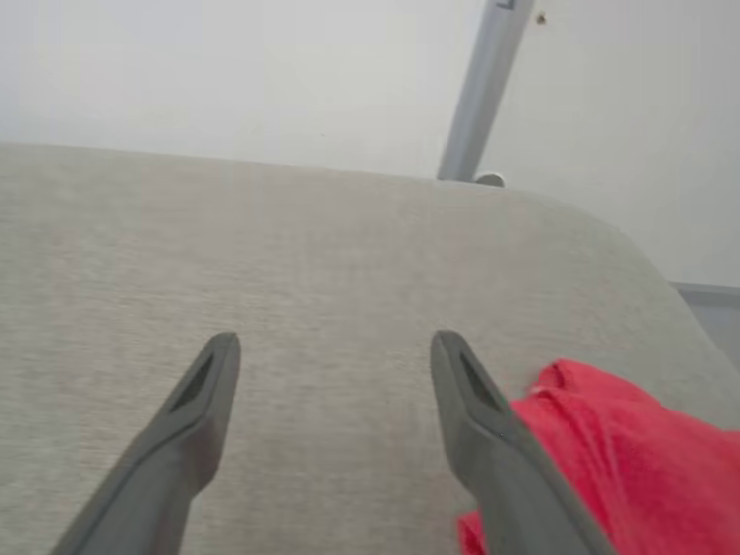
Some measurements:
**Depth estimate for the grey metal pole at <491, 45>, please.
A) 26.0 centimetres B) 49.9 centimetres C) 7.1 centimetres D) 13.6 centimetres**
B) 49.9 centimetres

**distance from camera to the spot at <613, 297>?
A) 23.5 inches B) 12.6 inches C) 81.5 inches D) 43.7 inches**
B) 12.6 inches

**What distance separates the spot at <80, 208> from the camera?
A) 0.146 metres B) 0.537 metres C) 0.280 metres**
C) 0.280 metres

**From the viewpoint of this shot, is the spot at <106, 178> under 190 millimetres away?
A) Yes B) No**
B) No

